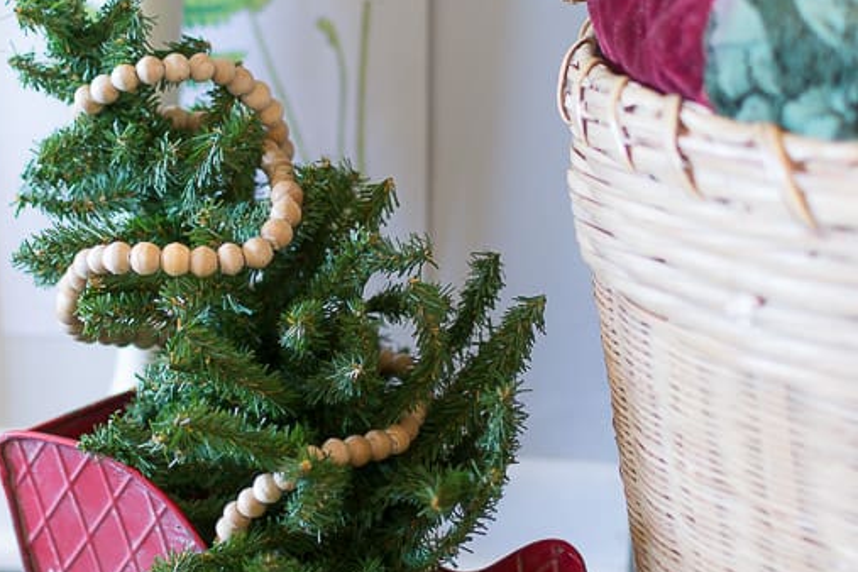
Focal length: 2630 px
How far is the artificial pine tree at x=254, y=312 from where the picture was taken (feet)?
Around 4.8 feet

